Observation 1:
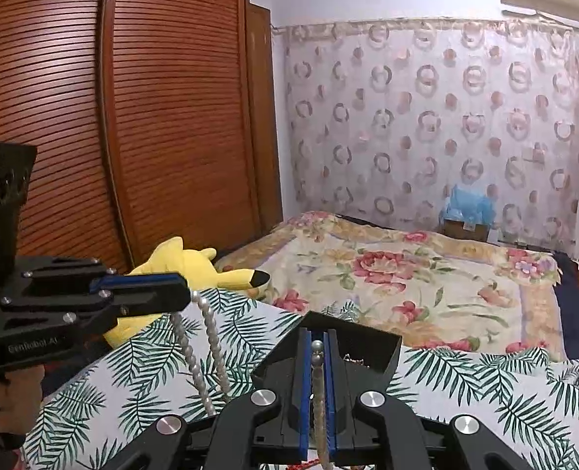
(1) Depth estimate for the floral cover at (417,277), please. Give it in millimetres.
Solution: 1061 millimeters.
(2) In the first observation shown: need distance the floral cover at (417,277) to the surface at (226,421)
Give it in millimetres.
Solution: 1119 millimeters.
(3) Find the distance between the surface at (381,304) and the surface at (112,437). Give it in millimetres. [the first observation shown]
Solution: 837 millimeters.
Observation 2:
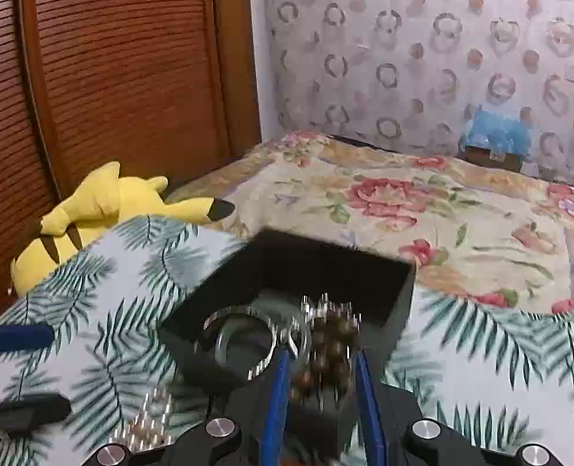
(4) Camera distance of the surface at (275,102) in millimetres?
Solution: 2309 millimeters.
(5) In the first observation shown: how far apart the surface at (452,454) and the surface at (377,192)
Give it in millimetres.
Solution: 2197 millimeters.
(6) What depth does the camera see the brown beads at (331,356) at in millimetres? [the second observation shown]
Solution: 214 millimeters.
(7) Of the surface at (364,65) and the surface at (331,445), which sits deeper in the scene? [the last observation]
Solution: The surface at (364,65).
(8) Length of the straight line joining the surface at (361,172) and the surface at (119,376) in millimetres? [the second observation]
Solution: 1121 millimeters.
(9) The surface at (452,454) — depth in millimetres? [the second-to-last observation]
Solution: 51 millimeters.
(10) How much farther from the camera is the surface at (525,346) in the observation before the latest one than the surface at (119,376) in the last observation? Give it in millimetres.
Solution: 373 millimeters.
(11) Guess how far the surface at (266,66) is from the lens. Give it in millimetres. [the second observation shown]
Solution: 2203 millimeters.
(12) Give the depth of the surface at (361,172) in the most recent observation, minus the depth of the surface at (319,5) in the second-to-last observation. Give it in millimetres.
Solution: -605 millimeters.
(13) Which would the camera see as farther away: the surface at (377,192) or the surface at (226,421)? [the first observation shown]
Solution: The surface at (377,192).
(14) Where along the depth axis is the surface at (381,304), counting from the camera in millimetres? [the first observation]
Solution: 919 millimeters.
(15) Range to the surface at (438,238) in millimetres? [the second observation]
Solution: 855 millimeters.
